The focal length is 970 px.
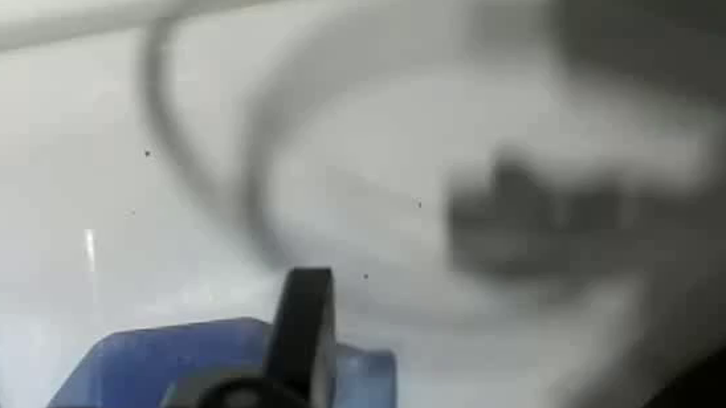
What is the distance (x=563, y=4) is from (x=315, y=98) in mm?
89

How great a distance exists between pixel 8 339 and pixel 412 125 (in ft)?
0.483

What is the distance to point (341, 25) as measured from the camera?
305 millimetres

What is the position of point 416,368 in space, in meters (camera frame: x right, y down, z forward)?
(0.020, 0.062, 0.365)

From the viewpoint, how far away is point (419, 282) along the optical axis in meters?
0.349

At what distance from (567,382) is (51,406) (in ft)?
0.630

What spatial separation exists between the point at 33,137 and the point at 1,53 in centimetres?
2.6

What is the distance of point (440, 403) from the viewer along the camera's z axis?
1.224ft

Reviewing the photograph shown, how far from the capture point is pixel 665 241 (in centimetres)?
36.7

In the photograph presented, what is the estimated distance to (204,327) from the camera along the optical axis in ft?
1.093

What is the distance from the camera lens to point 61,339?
0.324 meters

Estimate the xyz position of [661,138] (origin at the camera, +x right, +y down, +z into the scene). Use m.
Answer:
(0.109, -0.024, 0.348)

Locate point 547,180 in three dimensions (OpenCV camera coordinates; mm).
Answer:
(66, -8, 344)

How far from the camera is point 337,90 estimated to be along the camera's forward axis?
0.313 meters

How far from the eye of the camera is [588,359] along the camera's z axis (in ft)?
1.252

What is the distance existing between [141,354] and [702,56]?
8.64 inches

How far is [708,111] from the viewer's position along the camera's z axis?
0.349 m

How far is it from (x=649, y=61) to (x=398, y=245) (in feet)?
0.360
